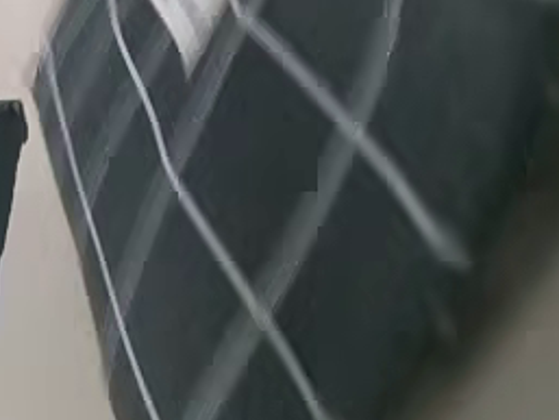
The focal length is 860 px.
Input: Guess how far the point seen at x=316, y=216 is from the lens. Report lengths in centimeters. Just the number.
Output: 12.8
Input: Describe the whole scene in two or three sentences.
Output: A dark item with pale crossing lines fills most of the blurry close-up view, set against a plain beige background. A whitish pointed shape shows at the top, and a small part of a black object is visible at the left edge.
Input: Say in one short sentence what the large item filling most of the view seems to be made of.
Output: It seems to be made of fabric.
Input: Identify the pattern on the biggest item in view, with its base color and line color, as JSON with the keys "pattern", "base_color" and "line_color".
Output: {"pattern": "crisscrossing lines, like a plaid or check", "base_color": "dark gray", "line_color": "light gray"}
